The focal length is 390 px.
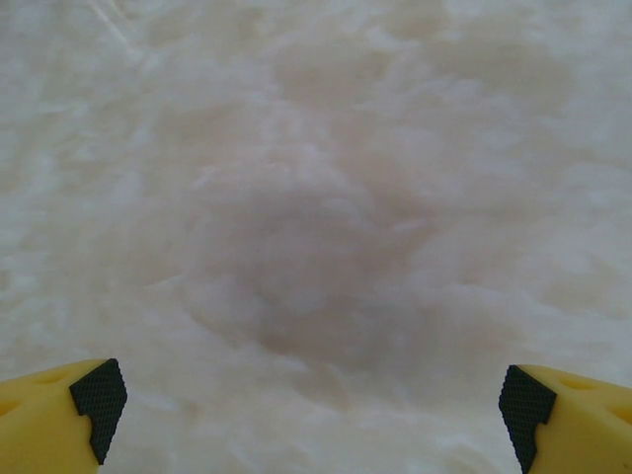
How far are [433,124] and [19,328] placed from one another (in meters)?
0.26

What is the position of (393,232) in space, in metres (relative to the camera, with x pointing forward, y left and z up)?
(0.194, -0.042, 0.004)

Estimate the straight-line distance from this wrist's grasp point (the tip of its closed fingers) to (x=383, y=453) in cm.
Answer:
9.4

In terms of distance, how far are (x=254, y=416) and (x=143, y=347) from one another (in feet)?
0.23

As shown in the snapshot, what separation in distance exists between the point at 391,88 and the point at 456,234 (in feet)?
0.31

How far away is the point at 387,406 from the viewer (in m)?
0.17

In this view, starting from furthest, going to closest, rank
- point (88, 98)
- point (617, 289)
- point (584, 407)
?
point (88, 98) > point (617, 289) > point (584, 407)

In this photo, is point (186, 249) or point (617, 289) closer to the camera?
point (617, 289)

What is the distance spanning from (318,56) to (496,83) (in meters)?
0.10

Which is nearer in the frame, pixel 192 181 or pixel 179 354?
pixel 179 354

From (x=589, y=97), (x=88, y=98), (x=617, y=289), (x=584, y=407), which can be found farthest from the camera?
(x=88, y=98)

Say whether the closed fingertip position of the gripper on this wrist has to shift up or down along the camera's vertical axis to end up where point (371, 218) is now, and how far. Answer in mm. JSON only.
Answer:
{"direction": "up", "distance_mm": 45}

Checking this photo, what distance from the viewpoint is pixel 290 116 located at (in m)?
0.23

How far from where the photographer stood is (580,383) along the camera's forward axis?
7.9cm

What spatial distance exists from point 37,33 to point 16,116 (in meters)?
0.08

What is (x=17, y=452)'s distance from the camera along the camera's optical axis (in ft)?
0.20

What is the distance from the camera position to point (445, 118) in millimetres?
209

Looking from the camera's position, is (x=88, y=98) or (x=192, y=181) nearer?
(x=192, y=181)

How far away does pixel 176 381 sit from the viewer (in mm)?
190

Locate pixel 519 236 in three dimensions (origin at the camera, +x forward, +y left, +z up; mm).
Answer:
(181, -99, 2)

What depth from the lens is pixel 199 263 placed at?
0.21 metres

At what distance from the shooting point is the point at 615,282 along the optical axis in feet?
0.55

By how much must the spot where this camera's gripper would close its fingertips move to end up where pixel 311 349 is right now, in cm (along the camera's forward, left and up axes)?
(8.9, 0.0, -1.7)

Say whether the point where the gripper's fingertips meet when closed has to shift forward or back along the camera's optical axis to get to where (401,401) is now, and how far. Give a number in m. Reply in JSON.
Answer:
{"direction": "forward", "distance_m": 0.074}

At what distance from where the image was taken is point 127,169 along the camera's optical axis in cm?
24.1

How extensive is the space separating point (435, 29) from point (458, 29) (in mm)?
13

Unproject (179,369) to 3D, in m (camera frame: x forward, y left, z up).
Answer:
(0.192, 0.065, -0.064)
